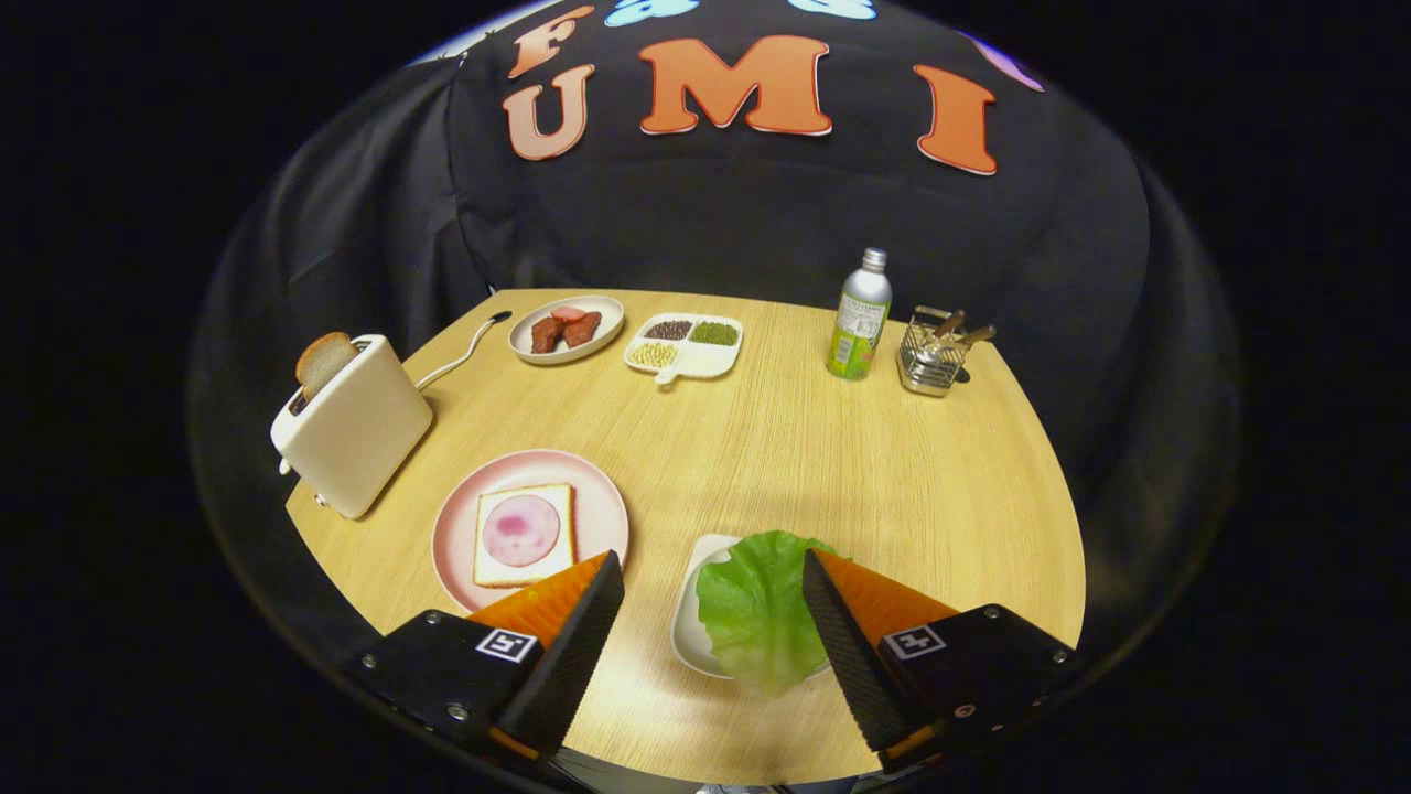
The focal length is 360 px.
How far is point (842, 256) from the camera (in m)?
0.592
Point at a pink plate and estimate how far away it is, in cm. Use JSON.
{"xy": [531, 467], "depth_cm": 34.5}
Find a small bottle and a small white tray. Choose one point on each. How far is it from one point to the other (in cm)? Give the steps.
Small bottle: pixel (864, 304), depth: about 37.8 cm
Small white tray: pixel (702, 360), depth: about 48.9 cm
Offset in the image plane: about 20.0 cm
Depth offset = 48.9 - 37.8 = 11.1 cm
Distance = sqrt(offset in the image plane^2 + depth offset^2) = sqrt(20.0^2 + 11.1^2) = 22.9 cm
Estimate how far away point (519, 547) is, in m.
0.264
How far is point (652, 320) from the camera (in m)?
0.583
